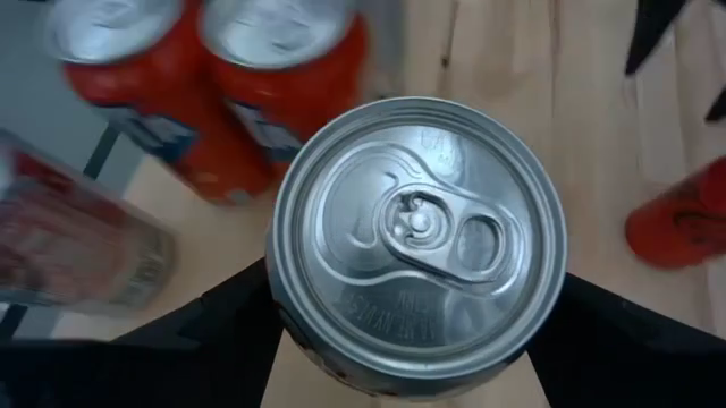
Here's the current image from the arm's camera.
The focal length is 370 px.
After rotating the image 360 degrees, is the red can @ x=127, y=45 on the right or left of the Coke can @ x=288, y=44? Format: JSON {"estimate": "left"}
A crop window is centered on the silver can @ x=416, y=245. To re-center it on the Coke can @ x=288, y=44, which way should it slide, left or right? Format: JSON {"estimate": "left"}
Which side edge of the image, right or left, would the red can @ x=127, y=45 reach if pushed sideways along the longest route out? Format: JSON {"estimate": "right"}
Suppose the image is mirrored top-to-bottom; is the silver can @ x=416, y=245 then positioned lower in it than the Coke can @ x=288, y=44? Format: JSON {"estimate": "no"}
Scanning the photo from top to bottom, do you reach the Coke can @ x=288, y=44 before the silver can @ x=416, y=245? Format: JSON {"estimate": "yes"}
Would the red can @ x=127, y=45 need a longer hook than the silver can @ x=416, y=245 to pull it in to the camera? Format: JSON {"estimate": "yes"}
